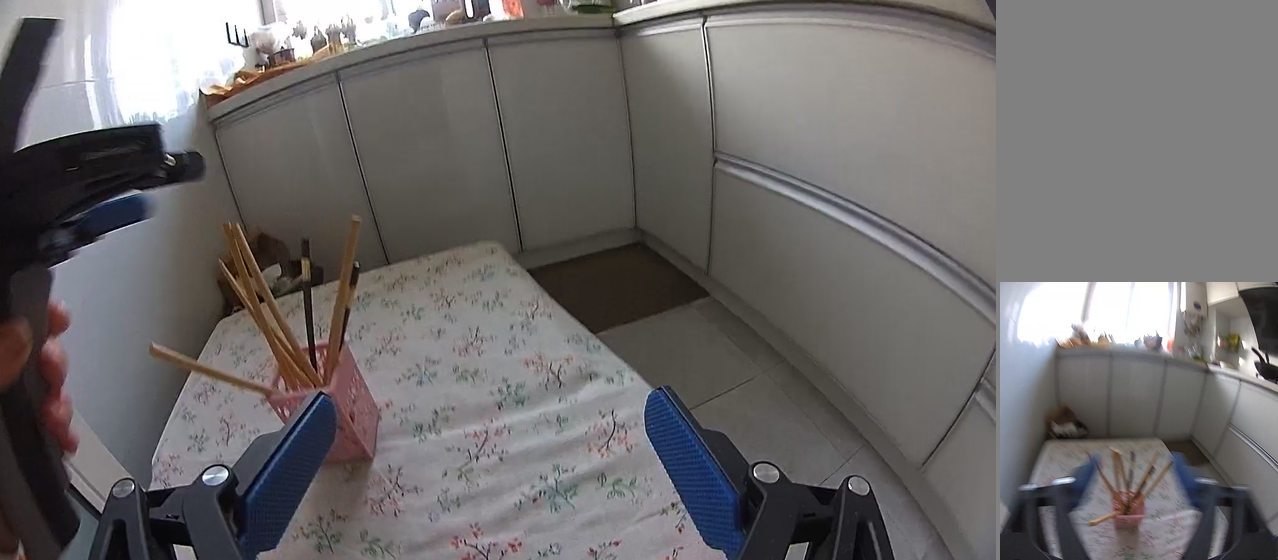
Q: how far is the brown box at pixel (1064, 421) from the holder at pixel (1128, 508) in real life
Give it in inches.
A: The distance is about 26.8 inches.
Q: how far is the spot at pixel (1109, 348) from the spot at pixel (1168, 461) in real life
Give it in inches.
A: The distance is about 30.3 inches.
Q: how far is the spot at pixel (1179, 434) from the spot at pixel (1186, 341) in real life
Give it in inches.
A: The distance is about 44.1 inches.
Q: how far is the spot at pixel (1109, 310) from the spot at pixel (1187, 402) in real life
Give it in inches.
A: The distance is about 54.6 inches.
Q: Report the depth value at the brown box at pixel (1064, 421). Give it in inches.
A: About 29.1 inches from the camera.
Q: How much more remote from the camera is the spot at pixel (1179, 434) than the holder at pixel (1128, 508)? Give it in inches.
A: The spot at pixel (1179, 434) is farther by 37.9 inches.
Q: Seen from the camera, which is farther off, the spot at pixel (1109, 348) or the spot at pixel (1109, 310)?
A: Farther: the spot at pixel (1109, 310)
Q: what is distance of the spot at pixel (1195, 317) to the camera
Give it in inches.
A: The spot at pixel (1195, 317) sits about 44.8 inches away.
